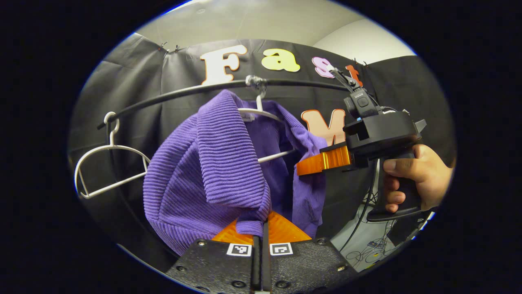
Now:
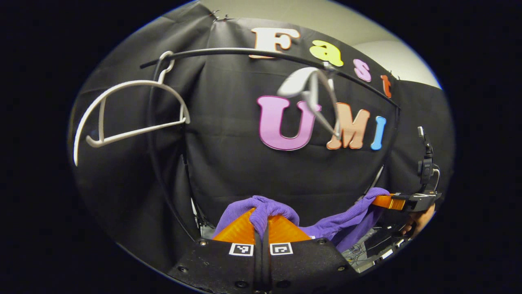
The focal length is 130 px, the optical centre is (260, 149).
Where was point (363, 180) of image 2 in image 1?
[360, 182]
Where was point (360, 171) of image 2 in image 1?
[354, 173]
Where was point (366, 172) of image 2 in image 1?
[361, 173]
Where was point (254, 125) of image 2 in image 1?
hidden
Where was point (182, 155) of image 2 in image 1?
hidden
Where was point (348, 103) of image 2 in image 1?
[316, 108]
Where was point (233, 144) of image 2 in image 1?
hidden
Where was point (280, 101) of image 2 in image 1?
hidden
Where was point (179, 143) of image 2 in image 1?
hidden
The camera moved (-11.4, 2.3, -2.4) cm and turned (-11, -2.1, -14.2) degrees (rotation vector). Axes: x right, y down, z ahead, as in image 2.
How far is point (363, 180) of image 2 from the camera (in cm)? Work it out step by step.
Same point in image 1: (360, 182)
Lens distortion: too large to triangulate
Depth by eye ≈ 71.5 cm
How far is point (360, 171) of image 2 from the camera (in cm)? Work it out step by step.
Same point in image 1: (354, 173)
Lens distortion: too large to triangulate
Depth by eye ≈ 69.2 cm
